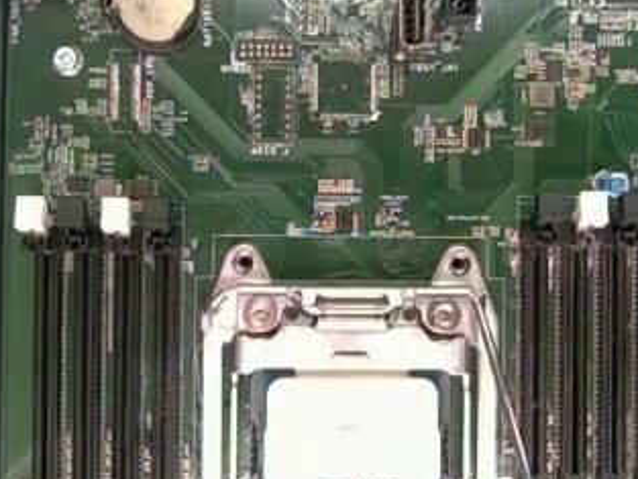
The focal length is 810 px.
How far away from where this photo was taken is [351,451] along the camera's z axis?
0.666ft

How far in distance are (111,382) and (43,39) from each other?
0.090m

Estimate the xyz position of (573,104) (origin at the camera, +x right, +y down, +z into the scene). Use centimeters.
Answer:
(6.7, -3.5, 21.0)

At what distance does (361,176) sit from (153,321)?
0.213 ft

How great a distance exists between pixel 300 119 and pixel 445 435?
0.089 metres

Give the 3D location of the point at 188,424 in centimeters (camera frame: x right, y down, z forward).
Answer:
(-3.3, 4.7, 21.0)

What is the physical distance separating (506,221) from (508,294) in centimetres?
1.9

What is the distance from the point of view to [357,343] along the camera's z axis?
0.671 ft

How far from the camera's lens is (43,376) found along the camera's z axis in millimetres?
207

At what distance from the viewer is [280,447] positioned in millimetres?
203

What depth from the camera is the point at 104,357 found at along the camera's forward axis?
20.9cm

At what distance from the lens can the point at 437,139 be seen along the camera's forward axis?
21.0cm

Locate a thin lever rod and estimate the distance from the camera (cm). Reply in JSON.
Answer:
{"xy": [518, 447], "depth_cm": 20.7}

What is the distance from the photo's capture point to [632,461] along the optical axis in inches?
8.30

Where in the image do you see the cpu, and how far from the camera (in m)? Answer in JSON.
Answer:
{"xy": [347, 437], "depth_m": 0.203}

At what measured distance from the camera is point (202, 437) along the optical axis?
20.9 cm
